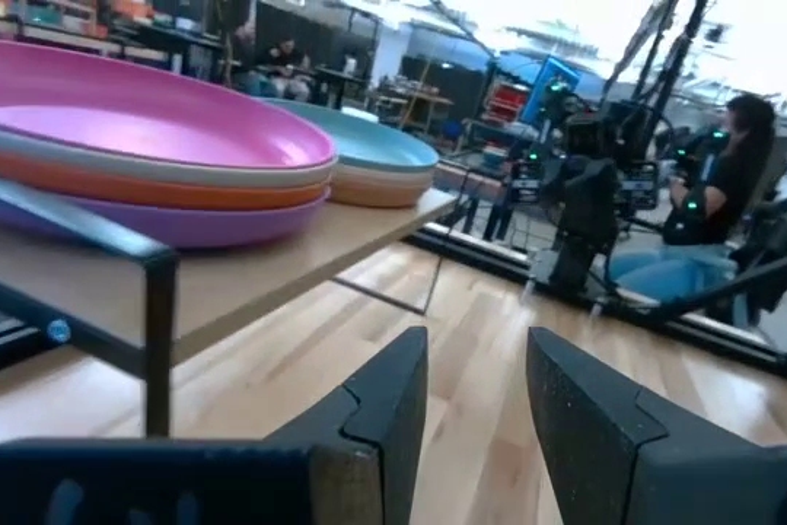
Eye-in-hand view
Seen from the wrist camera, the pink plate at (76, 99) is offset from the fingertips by 224 mm to the left.
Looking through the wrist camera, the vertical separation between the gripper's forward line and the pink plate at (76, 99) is 54 mm up.
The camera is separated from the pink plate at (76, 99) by 274 mm.
